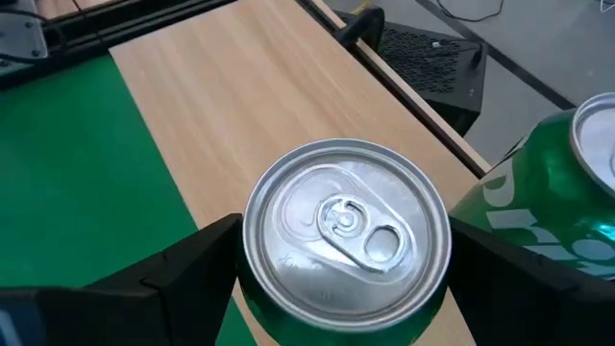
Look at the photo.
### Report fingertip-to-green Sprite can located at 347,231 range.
about 2.4 centimeters

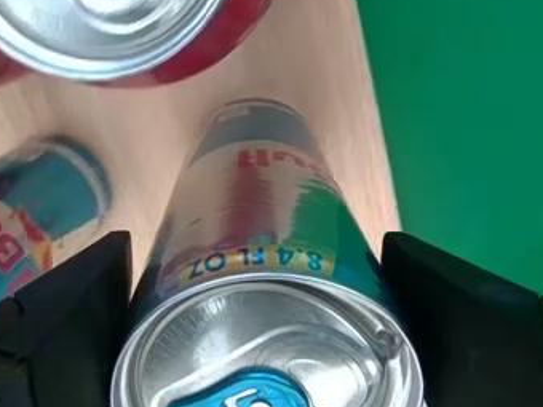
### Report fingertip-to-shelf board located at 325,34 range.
about 13.7 centimeters

